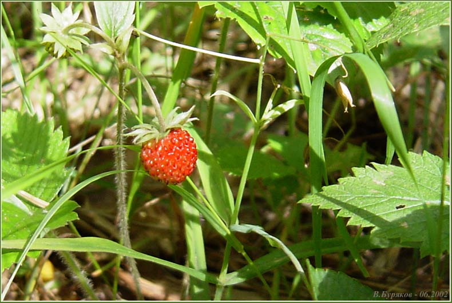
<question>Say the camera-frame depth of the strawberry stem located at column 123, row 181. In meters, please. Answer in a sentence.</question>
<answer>The strawberry stem located at column 123, row 181 sits 0.191 m from the camera.</answer>
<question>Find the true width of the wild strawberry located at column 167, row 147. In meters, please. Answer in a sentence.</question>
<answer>The wild strawberry located at column 167, row 147 has a width of 0.012 m.</answer>
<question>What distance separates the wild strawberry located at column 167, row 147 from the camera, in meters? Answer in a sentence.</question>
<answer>Looking through the camera, the wild strawberry located at column 167, row 147 is about 0.165 m away.</answer>
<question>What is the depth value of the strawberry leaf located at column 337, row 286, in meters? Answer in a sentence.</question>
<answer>Along the camera's viewing axis, the strawberry leaf located at column 337, row 286 is 0.166 m out.</answer>
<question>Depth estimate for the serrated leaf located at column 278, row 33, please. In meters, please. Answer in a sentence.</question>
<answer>The range from the camera to the serrated leaf located at column 278, row 33 is 0.188 m.</answer>
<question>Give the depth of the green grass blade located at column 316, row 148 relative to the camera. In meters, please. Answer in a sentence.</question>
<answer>In camera coordinates, the green grass blade located at column 316, row 148 has a depth of 0.176 m.</answer>
